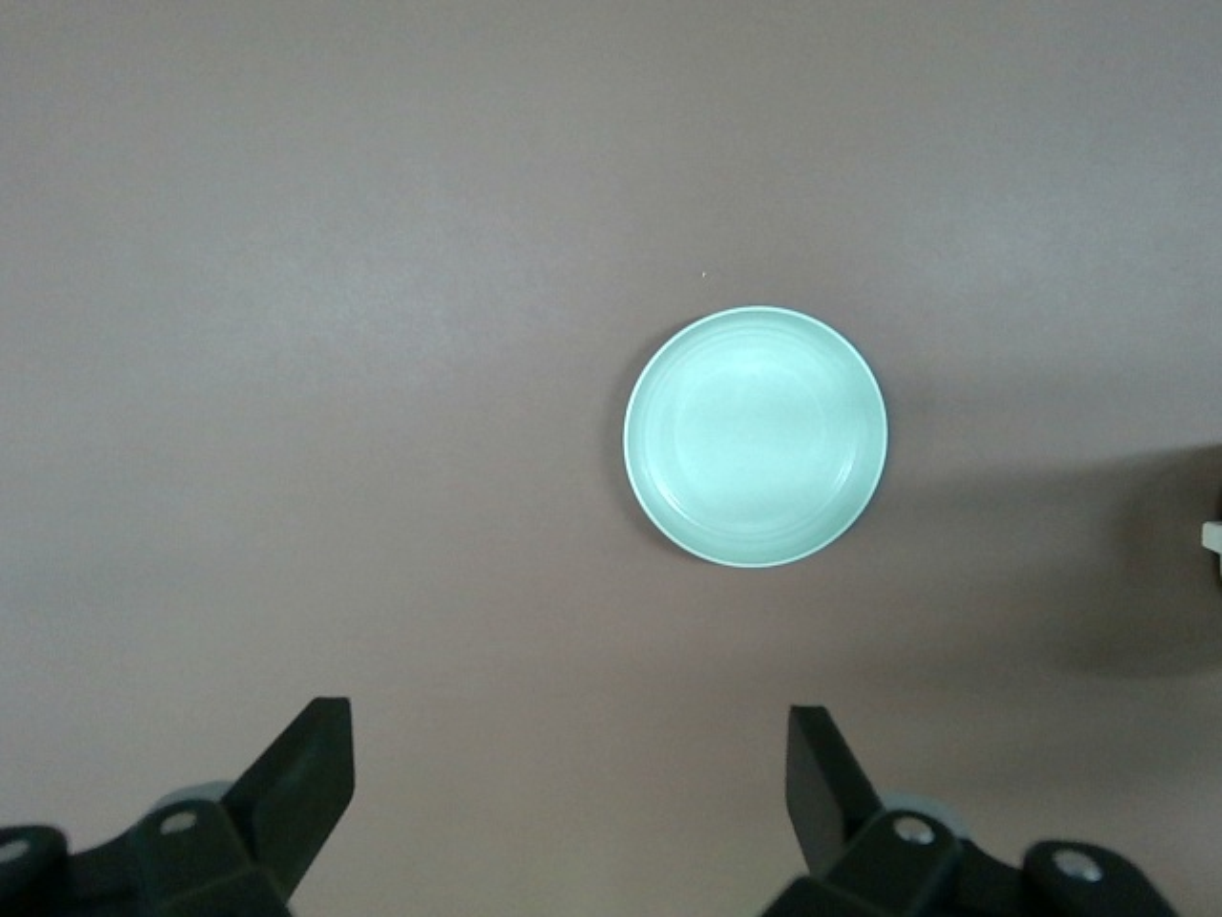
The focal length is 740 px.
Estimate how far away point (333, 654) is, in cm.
57.4
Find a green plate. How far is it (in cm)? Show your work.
Position in the image: (757, 415)
Edge pixels: (625, 436), (886, 436)
Apparent span = 886 - 625 = 261 px
Actual span ≈ 18.3 cm
Distance from the camera = focal length · actual span / apparent span = 740 · 18.3 / 261 = 51.9 cm
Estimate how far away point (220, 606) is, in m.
0.573
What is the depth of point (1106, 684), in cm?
55.1
